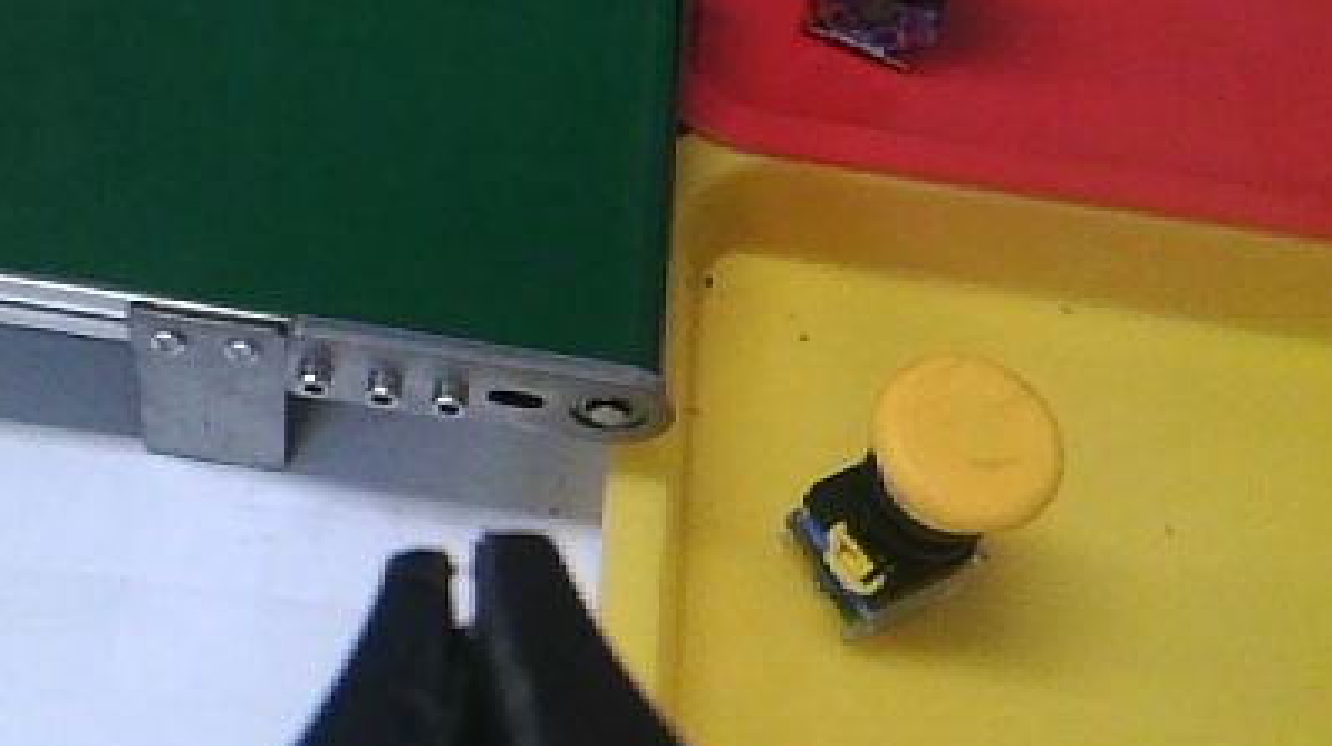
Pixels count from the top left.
Ignoring the half of the frame that the part of the red tray @ (1246, 8) is in, which half remains to look at, right or left?
Left

When the red tray @ (1246, 8) is dragged toward the photo's centre, which side of it trails, left or right?
Right

